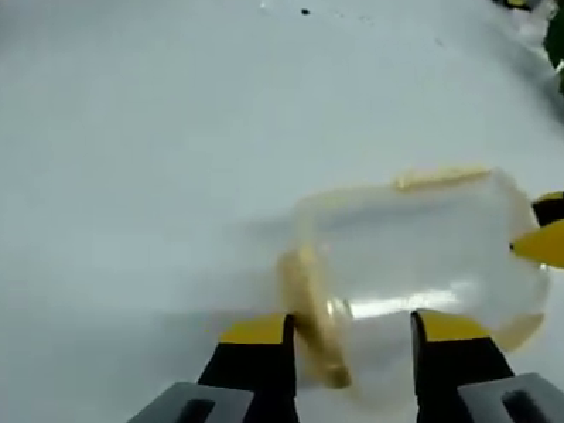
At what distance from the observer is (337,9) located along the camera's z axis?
0.300 meters

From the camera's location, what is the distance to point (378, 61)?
0.917 ft

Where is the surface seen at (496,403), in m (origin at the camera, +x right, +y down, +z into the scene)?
(0.042, 0.045, 0.043)

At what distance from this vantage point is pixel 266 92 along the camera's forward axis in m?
0.233

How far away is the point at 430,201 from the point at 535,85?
456 millimetres

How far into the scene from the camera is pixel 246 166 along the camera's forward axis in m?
0.209

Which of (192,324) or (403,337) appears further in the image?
(403,337)

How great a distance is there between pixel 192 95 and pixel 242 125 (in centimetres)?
4.9

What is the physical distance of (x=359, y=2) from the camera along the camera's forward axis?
0.318 metres

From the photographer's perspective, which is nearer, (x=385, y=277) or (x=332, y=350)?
(x=332, y=350)

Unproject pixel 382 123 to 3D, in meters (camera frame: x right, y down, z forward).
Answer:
(0.088, -0.078, 0.249)

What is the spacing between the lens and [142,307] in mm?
164

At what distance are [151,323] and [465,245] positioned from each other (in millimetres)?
249

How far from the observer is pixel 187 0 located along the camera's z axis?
0.254 metres

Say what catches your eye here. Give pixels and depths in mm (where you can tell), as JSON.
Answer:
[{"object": "clear plastic container", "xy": [419, 252]}, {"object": "white table", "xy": [150, 89], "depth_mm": 212}]

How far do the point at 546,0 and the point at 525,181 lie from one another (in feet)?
2.105

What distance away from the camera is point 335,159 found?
0.226m

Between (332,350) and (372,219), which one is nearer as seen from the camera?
(332,350)
